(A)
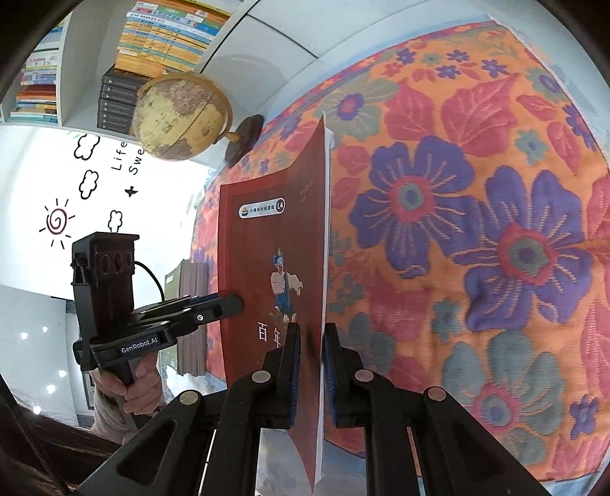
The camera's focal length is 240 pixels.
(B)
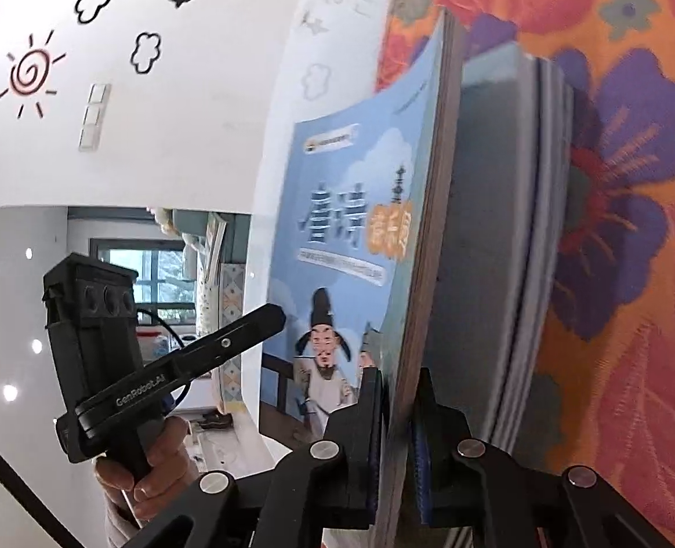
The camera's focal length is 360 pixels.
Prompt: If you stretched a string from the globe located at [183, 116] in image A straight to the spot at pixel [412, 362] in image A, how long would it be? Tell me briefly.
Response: Roughly 44.1 cm in a straight line.

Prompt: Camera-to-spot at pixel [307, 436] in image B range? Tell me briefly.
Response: 19.9 cm.

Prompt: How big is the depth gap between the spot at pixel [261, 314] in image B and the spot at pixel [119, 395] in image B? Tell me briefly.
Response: About 5.8 cm further away.

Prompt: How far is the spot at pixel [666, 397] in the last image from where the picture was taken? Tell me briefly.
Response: About 6.6 cm.

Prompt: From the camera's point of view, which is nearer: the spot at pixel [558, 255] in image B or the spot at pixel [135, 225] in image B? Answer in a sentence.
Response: It looks like the spot at pixel [558, 255] in image B is nearer.

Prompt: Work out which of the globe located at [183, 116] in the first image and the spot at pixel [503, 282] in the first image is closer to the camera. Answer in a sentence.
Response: The spot at pixel [503, 282] in the first image is closer to the camera.

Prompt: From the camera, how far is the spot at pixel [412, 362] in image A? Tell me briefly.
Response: Approximately 13.9 cm.

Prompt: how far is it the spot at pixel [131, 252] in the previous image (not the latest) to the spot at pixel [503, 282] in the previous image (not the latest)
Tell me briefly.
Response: Somewhere around 31.9 cm.

